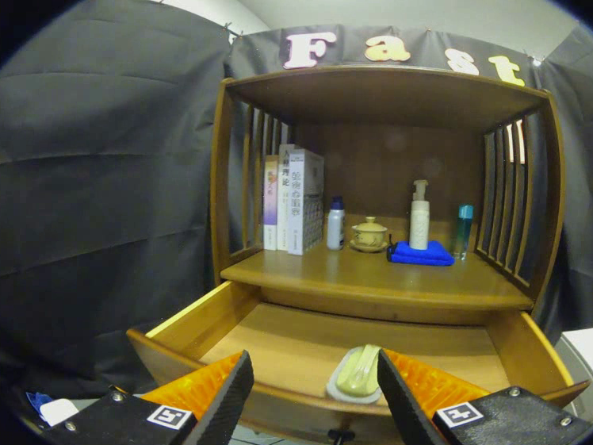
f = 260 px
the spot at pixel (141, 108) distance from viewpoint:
75 centimetres.
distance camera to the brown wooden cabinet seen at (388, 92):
38 centimetres.
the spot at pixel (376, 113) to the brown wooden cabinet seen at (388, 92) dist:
14 centimetres.
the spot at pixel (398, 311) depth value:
42 centimetres.
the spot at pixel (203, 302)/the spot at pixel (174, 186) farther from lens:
The spot at pixel (174, 186).
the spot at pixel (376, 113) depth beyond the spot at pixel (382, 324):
10 centimetres.
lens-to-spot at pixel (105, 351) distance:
64 centimetres.
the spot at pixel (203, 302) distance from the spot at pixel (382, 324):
32 centimetres.
